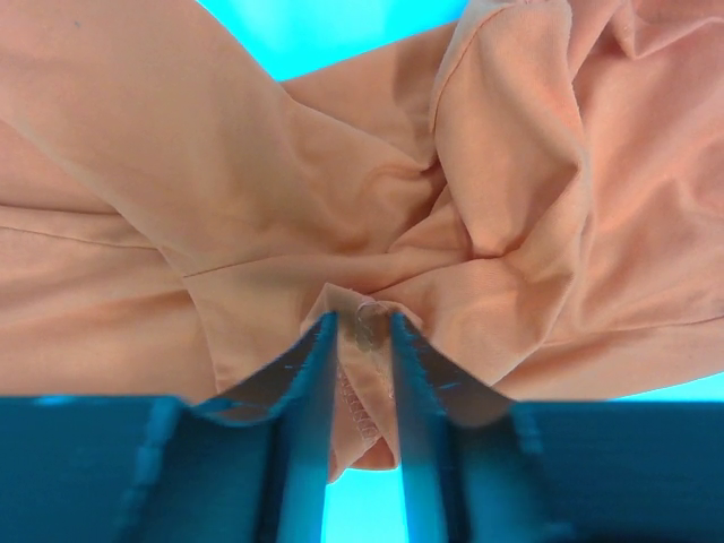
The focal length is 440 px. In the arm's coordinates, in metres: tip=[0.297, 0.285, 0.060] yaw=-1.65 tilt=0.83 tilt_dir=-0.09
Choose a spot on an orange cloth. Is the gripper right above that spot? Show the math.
Orange cloth: at (503, 175)
Where the gripper would land: (363, 320)
Offset right in the image ≈ 0.050 m
Offset up in the image ≈ 0.051 m
Image right, in the arm's axes = (cos(yaw), sin(yaw)) = (cos(-1.65), sin(-1.65)) = (-0.079, -0.997)
Image up, in the arm's axes = (-sin(yaw), cos(yaw)) = (0.997, -0.079)
Move = offset right × image right + offset up × image up = 0.050 × (-0.079, -0.997) + 0.051 × (0.997, -0.079) = (0.047, -0.054) m
Target = tip + move = (0.297, 0.285) + (0.047, -0.054) = (0.344, 0.231) m
Distance to move = √(0.047² + (-0.054)²) = 0.072 m
Lined up (within 0.02 m)? 0.072 ≥ 0.02, so no
